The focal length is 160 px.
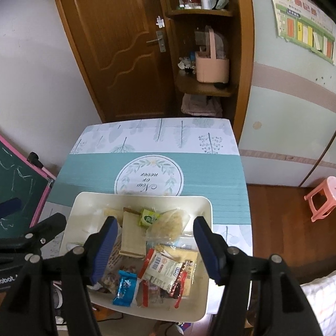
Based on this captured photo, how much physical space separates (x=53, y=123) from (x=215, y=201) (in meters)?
1.239

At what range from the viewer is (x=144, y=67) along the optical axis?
1134 millimetres

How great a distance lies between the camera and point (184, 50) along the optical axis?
0.970 m

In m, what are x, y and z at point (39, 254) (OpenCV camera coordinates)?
(-0.090, 0.060, 0.071)

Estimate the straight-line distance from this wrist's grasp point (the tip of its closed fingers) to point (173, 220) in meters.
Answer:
0.190

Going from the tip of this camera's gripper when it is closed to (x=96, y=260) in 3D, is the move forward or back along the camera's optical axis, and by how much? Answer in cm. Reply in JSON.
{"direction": "back", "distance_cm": 5.9}

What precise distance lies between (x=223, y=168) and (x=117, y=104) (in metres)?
1.377

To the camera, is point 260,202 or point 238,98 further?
point 260,202

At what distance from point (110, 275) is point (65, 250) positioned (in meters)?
0.119

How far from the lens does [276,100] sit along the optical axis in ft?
1.924

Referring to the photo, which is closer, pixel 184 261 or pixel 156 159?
pixel 184 261

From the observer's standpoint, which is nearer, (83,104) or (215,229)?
(215,229)

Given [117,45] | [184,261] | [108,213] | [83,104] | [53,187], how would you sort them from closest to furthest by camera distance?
1. [184,261]
2. [108,213]
3. [53,187]
4. [117,45]
5. [83,104]

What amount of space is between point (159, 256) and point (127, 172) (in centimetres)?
28.7

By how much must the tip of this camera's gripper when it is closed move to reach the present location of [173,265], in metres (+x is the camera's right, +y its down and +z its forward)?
(0.021, 0.130, 0.118)

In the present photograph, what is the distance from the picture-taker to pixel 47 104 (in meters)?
0.864

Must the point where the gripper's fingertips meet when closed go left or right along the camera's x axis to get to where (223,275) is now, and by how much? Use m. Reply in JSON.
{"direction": "right", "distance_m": 0.039}

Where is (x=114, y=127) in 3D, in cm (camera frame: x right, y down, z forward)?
(-23.4, -18.2, 65.3)

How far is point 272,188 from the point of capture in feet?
3.626

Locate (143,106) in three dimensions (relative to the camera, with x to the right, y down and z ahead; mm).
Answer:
(-230, -610, 1455)

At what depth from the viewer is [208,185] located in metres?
0.424

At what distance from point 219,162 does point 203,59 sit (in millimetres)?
558

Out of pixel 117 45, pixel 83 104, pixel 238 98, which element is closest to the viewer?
pixel 238 98

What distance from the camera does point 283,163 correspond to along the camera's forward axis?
0.898m

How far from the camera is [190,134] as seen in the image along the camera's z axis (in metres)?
0.562

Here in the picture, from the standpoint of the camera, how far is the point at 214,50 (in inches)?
23.30

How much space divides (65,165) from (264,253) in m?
1.264
